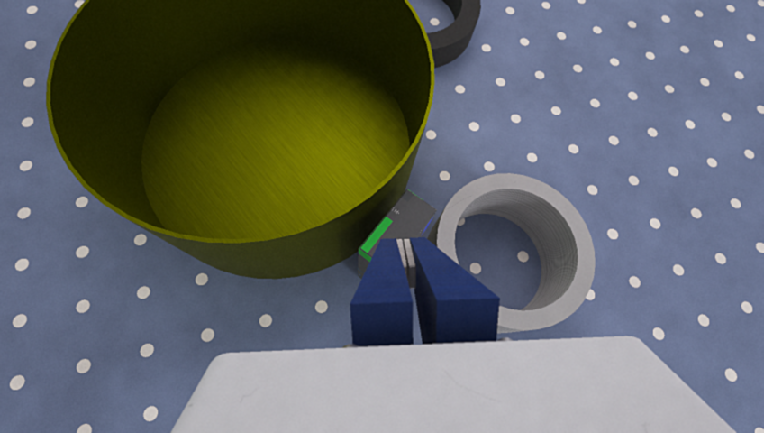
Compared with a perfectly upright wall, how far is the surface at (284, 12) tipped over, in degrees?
approx. 0 degrees
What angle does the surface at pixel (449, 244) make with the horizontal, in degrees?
approx. 0 degrees
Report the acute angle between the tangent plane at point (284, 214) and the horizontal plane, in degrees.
approx. 0 degrees
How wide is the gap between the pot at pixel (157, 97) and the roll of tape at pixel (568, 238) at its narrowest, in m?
approx. 0.030 meters
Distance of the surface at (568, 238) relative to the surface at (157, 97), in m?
approx. 0.309 meters
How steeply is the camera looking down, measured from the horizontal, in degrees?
approx. 70 degrees
